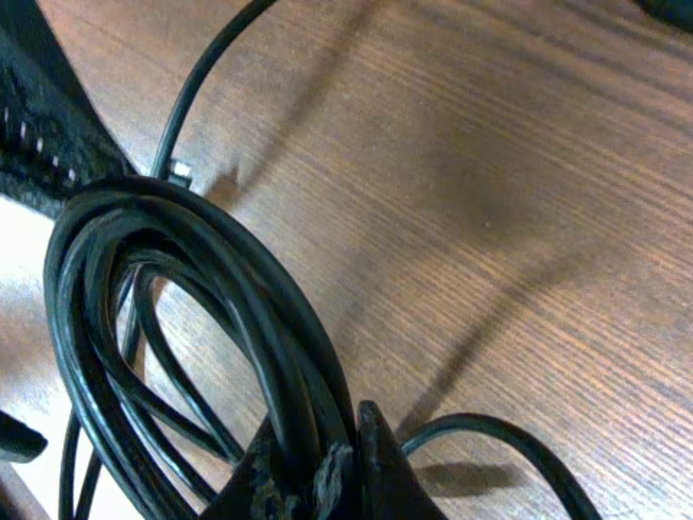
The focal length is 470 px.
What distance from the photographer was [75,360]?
117 millimetres

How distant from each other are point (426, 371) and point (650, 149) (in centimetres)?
10.2

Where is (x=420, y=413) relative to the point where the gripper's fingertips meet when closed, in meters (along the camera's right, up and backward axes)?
(0.029, -0.021, -0.076)

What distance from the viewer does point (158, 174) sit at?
224 millimetres

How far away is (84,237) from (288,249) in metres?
0.10

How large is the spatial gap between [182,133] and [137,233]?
0.14 m

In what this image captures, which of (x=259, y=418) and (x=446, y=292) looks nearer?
(x=446, y=292)

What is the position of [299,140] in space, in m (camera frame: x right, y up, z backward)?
(-0.020, 0.050, -0.195)

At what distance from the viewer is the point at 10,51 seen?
8.9 centimetres

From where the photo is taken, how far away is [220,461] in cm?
20.3

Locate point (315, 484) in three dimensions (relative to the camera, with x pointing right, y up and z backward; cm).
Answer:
(-0.4, -3.0, -6.3)

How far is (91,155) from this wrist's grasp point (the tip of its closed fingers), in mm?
80

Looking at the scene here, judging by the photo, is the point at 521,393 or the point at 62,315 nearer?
the point at 62,315

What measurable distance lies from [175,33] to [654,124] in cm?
20.8

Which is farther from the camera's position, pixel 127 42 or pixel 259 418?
pixel 127 42

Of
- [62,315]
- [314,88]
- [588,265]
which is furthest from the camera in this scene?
[314,88]

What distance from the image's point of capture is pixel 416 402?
0.563 ft

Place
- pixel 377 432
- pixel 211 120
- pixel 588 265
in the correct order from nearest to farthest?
pixel 377 432 → pixel 588 265 → pixel 211 120

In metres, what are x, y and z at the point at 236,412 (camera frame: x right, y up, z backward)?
(-0.048, -0.066, -0.202)

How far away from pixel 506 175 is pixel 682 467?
0.10 meters

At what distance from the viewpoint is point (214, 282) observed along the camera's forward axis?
0.288 ft

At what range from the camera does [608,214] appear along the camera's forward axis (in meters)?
0.15

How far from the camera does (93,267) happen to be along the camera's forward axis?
110 millimetres

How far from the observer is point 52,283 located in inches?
4.57

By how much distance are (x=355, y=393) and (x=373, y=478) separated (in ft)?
0.40

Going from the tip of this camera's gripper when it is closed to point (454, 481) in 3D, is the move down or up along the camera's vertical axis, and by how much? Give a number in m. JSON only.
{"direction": "down", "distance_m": 0.043}

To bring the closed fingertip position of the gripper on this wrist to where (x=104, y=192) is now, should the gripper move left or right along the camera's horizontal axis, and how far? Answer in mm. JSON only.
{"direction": "left", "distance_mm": 50}
